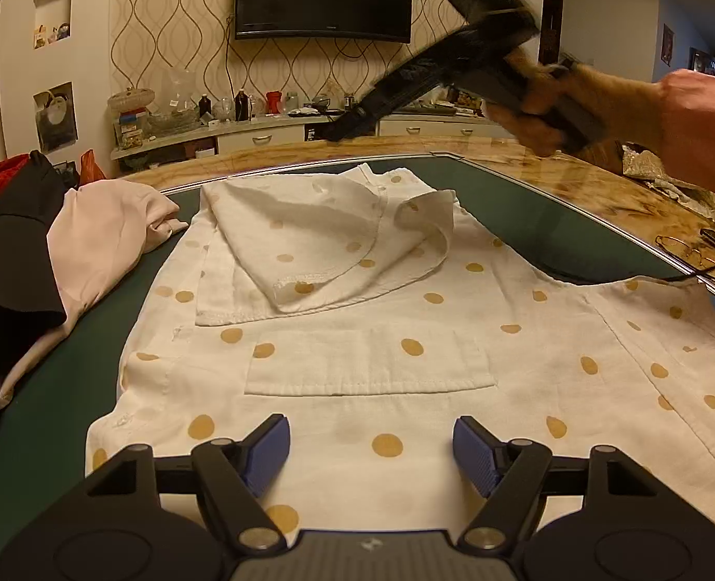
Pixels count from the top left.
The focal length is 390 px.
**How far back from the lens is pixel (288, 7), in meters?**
1.664 m

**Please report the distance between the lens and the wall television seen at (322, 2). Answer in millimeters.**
1712 mm

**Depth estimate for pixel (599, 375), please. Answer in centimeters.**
17.7 cm

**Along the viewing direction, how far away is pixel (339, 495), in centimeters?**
12.5 cm

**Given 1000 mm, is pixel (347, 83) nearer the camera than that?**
no

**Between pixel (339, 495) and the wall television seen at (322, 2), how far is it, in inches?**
92.1 in

